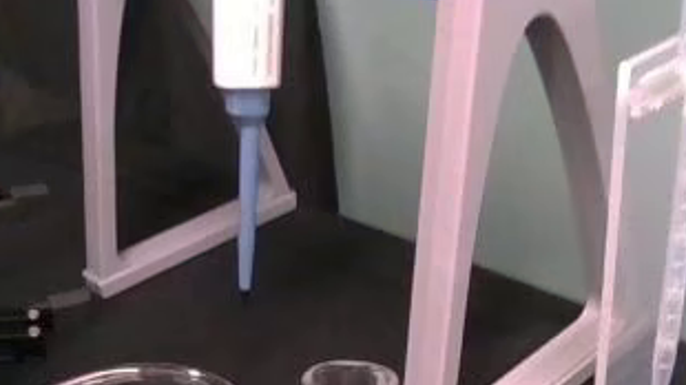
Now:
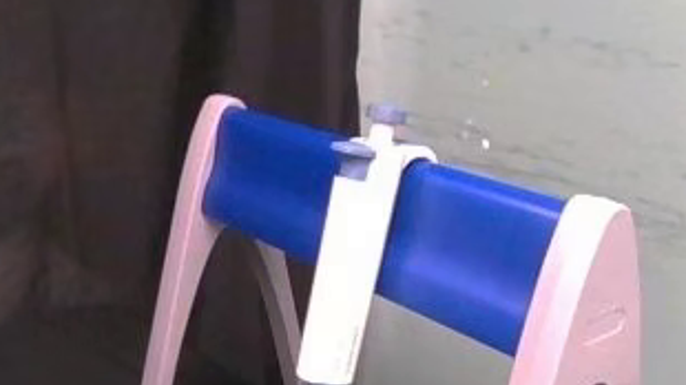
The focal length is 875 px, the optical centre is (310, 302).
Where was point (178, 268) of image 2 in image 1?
[92, 23]
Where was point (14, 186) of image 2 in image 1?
out of view
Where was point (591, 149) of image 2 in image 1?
out of view
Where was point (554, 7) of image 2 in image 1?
out of view
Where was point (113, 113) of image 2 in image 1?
out of view
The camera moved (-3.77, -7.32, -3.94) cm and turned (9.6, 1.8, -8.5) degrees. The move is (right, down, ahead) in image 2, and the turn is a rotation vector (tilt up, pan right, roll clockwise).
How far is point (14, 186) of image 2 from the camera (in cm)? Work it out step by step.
Same point in image 1: out of view, so can't triangulate
Depth by eye ≈ 82.2 cm
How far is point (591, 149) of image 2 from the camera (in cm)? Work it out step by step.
Same point in image 1: out of view, so can't triangulate
Depth by eye ≈ 77.9 cm
